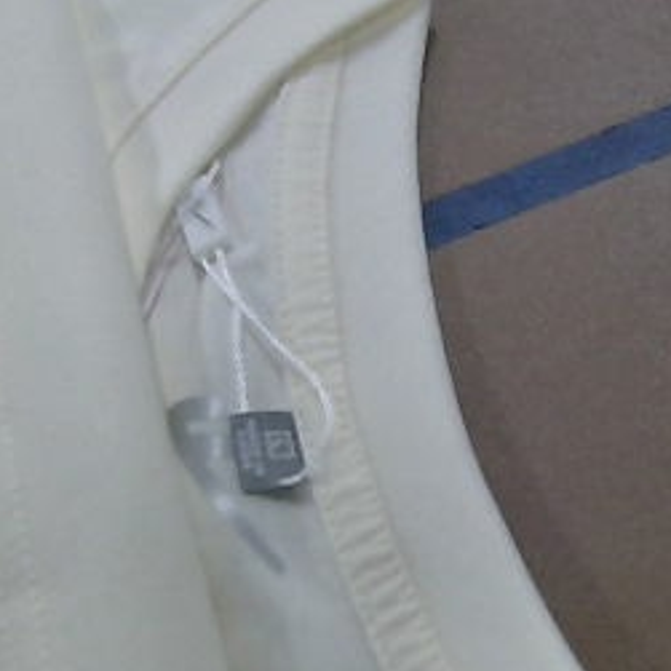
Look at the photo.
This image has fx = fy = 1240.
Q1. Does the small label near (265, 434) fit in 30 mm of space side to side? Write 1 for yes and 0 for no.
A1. 1

